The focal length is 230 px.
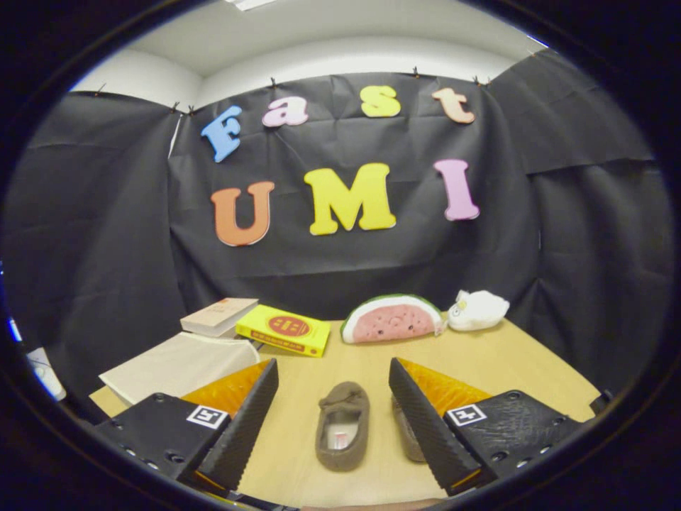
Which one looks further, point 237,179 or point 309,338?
point 237,179

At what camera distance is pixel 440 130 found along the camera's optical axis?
86.5 centimetres

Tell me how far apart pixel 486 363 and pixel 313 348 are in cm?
44.6

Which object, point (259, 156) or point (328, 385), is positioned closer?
point (328, 385)

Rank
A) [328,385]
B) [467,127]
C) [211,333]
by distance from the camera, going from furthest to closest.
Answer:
[467,127], [211,333], [328,385]

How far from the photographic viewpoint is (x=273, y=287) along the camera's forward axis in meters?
0.984

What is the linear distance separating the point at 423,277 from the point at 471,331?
37.5 cm

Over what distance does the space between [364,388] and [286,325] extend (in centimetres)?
32.8

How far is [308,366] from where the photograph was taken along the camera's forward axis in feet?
1.680

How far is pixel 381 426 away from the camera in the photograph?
0.271m

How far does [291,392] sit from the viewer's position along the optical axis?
1.295 feet

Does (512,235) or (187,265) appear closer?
(512,235)

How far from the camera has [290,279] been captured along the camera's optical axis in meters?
0.974

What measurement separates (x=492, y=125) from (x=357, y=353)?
138.7 centimetres

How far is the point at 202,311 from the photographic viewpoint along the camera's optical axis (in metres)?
0.663

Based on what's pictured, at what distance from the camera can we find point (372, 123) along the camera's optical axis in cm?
90.3

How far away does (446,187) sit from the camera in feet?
2.887

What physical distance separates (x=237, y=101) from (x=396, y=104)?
975 millimetres

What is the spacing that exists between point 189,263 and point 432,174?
4.219 feet

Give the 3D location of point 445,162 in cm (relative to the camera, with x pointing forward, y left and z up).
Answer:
(87.4, -47.2, 48.6)

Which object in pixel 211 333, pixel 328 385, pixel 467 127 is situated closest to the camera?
pixel 328 385

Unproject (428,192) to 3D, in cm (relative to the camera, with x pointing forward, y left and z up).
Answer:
(89.0, -37.6, 30.8)

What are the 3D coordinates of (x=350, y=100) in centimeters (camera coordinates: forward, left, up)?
(91.2, -5.3, 92.0)
